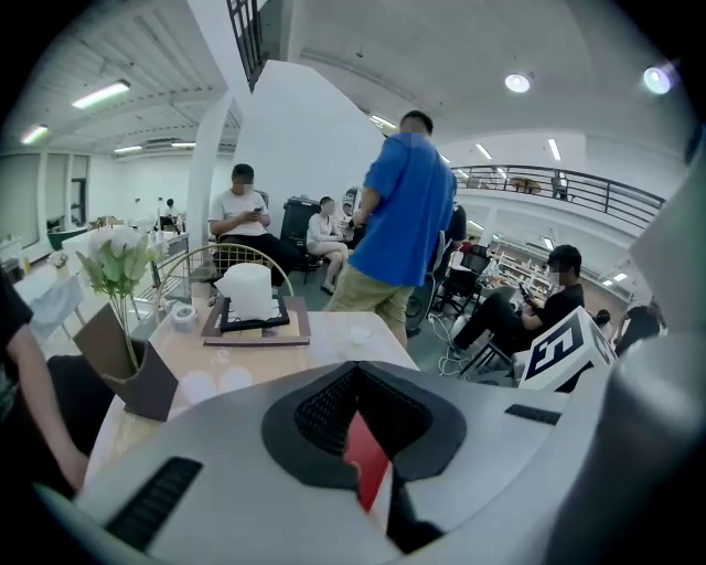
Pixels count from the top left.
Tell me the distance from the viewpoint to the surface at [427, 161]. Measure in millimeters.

551 millimeters.

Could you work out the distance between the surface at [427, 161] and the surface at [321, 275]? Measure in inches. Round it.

84 inches.

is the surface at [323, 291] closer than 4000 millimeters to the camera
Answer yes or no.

Yes.

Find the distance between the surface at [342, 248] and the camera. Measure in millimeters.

1969 millimeters.

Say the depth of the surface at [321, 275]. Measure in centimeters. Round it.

248 centimeters.

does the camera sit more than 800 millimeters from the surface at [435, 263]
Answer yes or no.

Yes.

